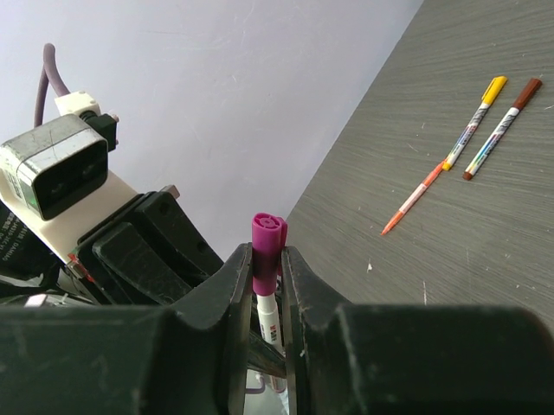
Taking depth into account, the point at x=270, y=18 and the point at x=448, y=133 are forty-six centimetres apart.
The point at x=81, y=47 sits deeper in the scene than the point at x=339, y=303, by fifty-five centimetres.
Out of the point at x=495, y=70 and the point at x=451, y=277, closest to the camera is the point at x=451, y=277.
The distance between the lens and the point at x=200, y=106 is seventy-three centimetres.
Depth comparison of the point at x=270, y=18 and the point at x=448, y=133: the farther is the point at x=270, y=18.
